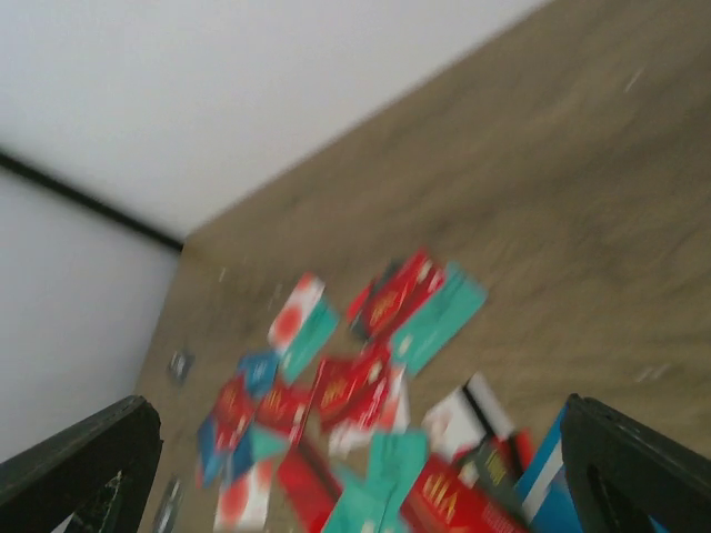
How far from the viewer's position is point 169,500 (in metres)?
0.527

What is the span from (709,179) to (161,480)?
2.122 feet

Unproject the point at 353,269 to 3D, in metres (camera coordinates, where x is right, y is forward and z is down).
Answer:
(0.001, 0.468, 0.003)

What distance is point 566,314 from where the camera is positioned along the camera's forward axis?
0.288m

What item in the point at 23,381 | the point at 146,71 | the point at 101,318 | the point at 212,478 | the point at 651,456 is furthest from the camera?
the point at 101,318

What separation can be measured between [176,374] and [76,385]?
230 mm

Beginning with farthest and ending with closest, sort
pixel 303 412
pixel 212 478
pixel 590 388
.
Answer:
pixel 212 478
pixel 303 412
pixel 590 388

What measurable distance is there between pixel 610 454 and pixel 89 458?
0.294 feet

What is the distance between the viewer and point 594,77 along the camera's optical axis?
0.354 metres

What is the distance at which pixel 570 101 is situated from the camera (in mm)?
361

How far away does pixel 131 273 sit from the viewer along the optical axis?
0.872 metres

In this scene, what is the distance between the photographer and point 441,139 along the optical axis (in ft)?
1.505

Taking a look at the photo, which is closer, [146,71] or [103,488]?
[103,488]

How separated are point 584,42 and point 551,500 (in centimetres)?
36.7

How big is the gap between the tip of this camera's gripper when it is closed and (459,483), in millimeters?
229

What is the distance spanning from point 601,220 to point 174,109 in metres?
0.570

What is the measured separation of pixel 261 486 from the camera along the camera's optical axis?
1.383 ft

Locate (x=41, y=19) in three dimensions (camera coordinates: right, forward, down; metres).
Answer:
(-0.371, 0.511, -0.294)

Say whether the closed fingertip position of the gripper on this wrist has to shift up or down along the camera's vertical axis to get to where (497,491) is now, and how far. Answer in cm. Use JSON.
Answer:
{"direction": "down", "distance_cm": 10.4}

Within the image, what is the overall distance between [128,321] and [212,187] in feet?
1.053

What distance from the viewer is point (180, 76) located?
0.569 m

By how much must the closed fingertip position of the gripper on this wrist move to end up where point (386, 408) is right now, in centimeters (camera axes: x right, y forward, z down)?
(2.5, 26.1, 8.2)

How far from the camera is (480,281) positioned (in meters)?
0.347

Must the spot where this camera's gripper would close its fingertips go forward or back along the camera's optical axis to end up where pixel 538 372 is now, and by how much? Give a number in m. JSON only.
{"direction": "forward", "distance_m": 0.189}

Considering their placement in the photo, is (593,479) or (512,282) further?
(512,282)

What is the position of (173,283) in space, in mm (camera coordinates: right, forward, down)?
(-352, 847, 34)

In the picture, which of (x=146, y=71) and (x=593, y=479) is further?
(x=146, y=71)
